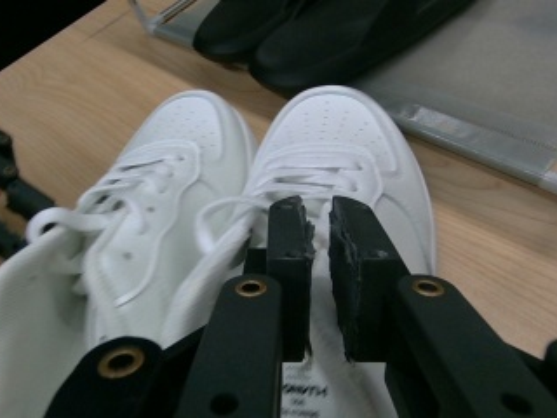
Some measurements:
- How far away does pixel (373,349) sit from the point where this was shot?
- 0.08 metres
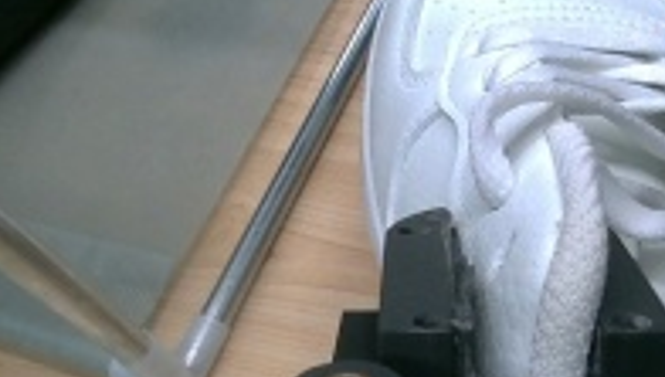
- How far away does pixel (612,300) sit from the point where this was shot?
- 0.08 metres
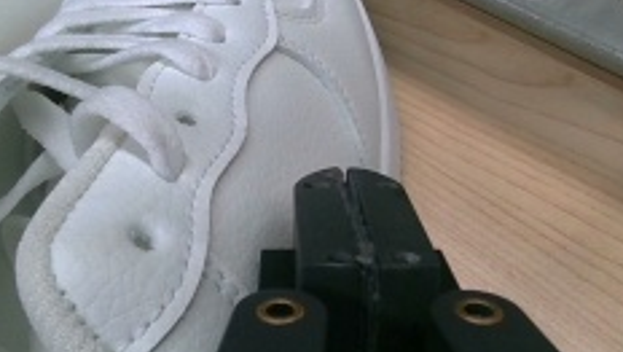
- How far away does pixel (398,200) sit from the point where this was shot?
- 0.10 metres
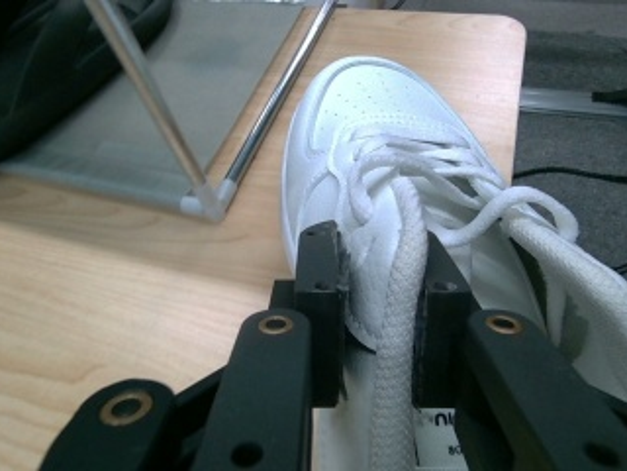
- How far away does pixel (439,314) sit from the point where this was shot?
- 0.08 metres
